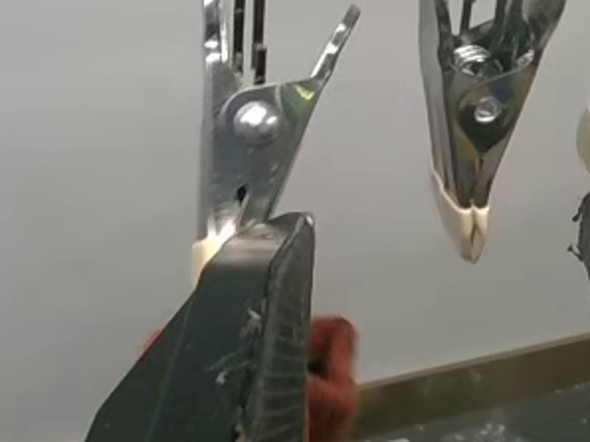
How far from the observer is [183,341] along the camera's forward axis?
0.074m

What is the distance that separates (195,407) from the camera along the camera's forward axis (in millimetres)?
67

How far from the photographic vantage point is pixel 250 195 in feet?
0.534

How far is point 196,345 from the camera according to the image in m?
0.073

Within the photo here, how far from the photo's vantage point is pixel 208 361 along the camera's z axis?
0.071 metres

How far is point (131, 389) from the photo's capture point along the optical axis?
0.071m

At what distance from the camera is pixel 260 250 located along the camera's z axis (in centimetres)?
8.5
